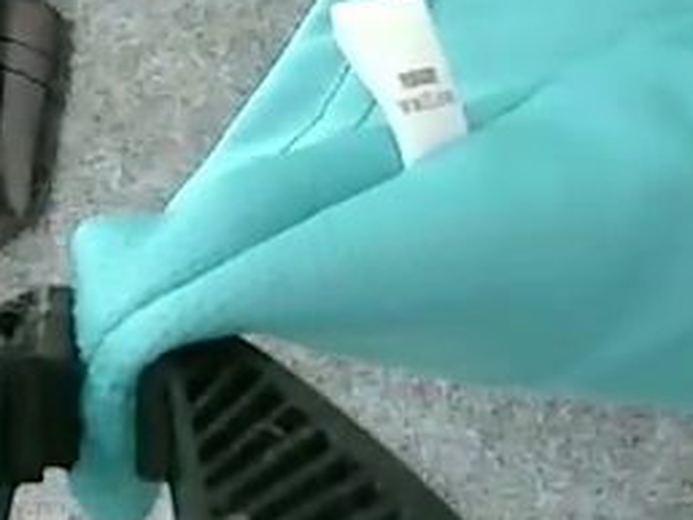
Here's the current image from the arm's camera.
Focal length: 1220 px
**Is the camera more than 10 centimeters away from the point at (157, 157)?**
Yes

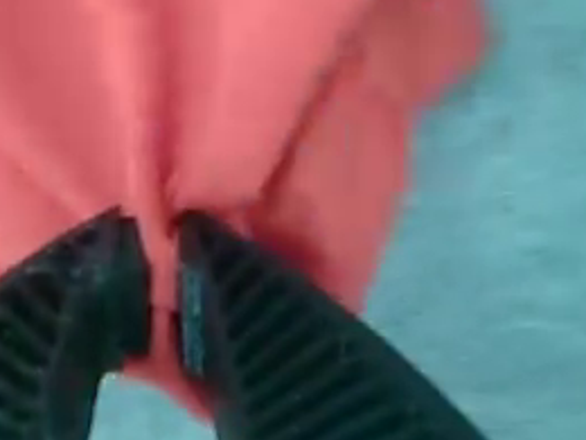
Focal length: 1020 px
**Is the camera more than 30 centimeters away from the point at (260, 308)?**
No

